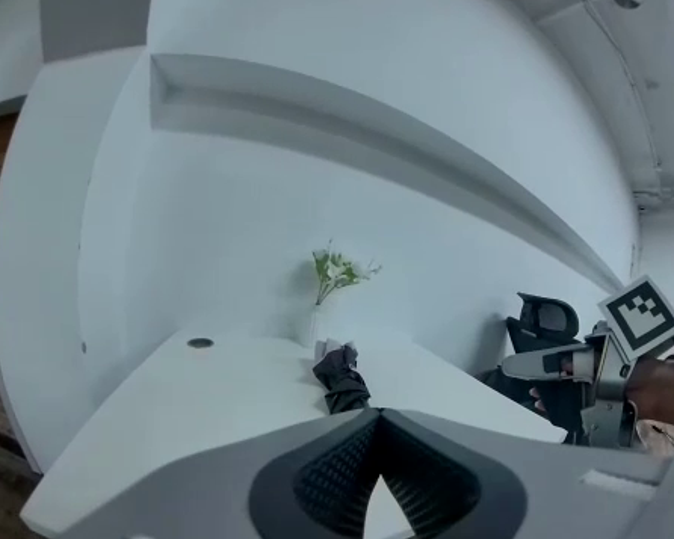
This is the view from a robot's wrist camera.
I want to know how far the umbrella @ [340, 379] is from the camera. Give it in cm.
37.3 centimetres
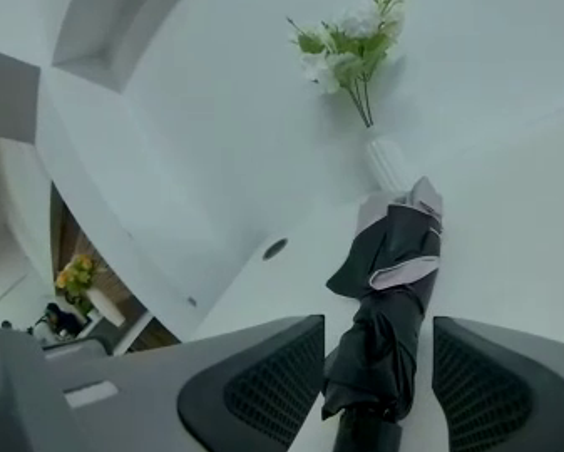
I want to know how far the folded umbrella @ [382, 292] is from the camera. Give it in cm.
16.9 centimetres
